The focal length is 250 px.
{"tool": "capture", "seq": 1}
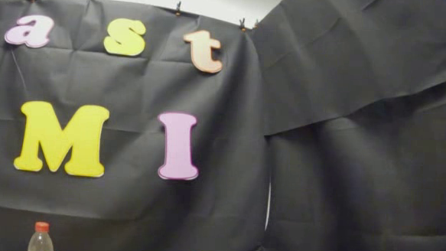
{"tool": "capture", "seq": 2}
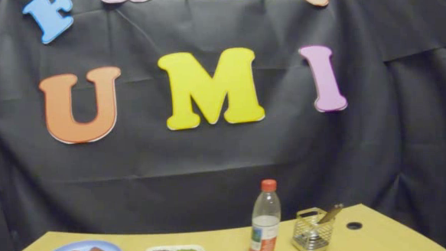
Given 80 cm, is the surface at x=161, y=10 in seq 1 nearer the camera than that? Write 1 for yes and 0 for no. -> 0
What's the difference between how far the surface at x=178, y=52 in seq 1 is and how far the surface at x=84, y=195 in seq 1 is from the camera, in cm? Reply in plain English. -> Approximately 38.4 cm.
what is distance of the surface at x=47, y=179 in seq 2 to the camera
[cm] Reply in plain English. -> Somewhere near 71.0 cm.
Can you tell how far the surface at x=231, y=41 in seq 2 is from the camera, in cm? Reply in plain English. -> It's about 92.6 cm away.
